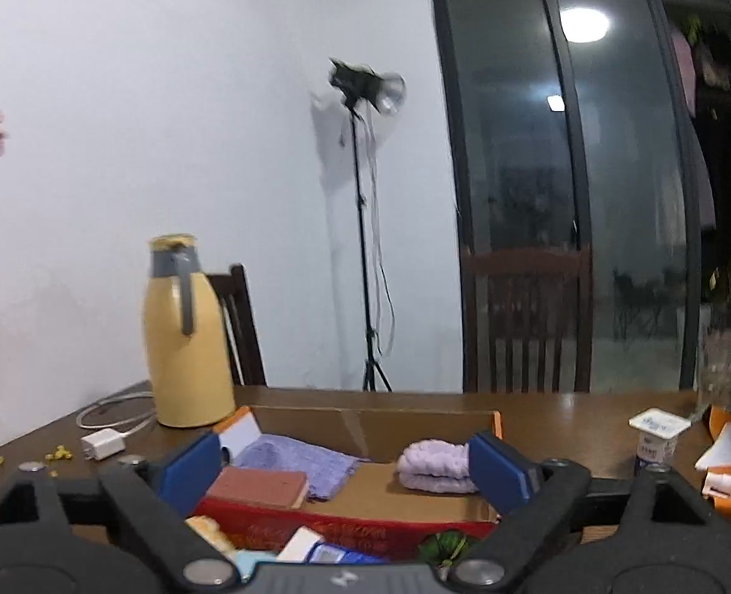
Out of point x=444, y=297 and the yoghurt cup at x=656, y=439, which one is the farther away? point x=444, y=297
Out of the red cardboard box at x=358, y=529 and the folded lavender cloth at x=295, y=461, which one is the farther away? the folded lavender cloth
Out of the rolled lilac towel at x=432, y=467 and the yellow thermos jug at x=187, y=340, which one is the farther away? the yellow thermos jug
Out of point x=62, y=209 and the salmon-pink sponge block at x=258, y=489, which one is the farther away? point x=62, y=209
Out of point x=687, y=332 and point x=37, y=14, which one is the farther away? point x=687, y=332
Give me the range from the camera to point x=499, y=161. 204.6 centimeters
